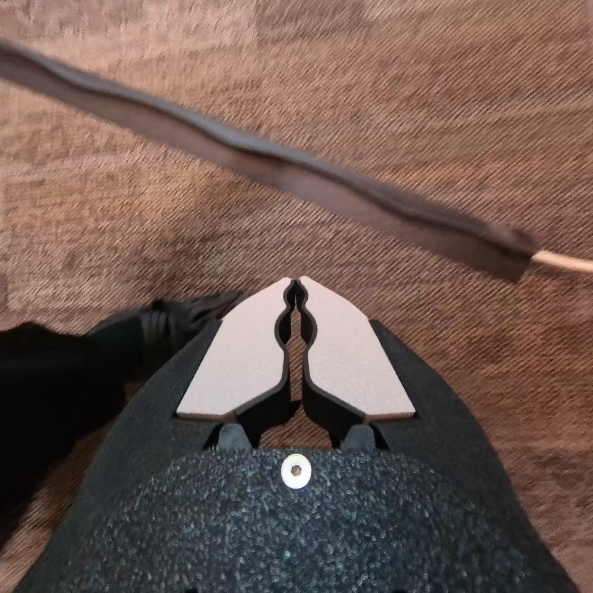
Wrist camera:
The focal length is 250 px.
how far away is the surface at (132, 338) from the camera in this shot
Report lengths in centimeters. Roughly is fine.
35 cm.
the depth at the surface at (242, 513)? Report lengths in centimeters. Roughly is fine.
4 cm.
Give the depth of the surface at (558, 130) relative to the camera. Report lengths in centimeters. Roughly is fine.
37 cm.
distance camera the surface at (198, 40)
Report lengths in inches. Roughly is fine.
17 in.
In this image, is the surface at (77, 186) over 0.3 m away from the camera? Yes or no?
Yes.
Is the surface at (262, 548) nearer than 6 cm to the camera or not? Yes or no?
Yes.
